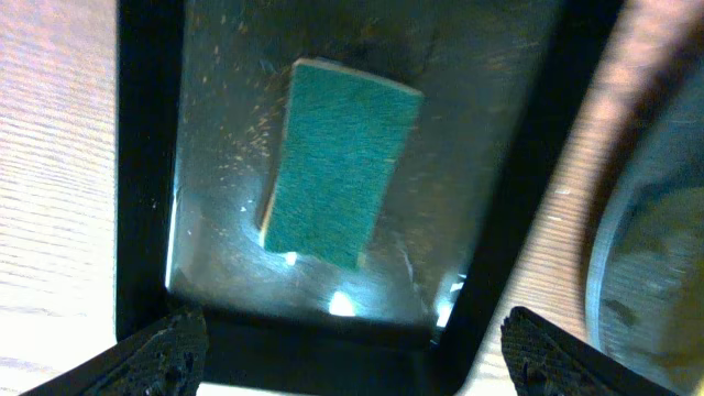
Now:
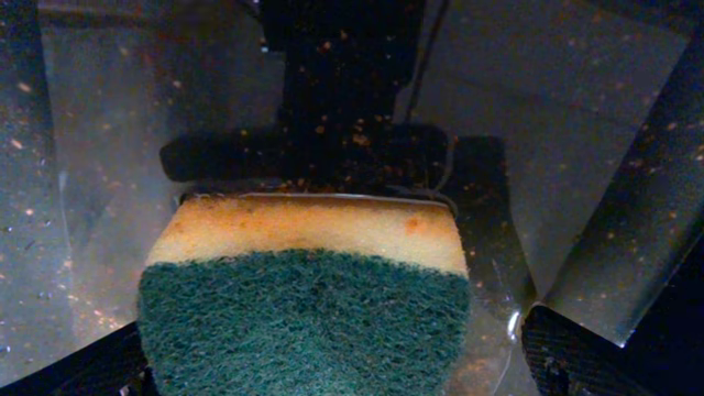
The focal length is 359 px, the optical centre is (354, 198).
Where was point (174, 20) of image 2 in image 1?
out of view
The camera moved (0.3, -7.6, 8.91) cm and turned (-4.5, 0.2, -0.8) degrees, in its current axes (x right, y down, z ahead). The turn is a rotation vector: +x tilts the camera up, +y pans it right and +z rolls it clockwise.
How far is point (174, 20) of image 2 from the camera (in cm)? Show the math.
Same point in image 1: out of view, so can't triangulate
Depth by eye ~ 6.3 cm
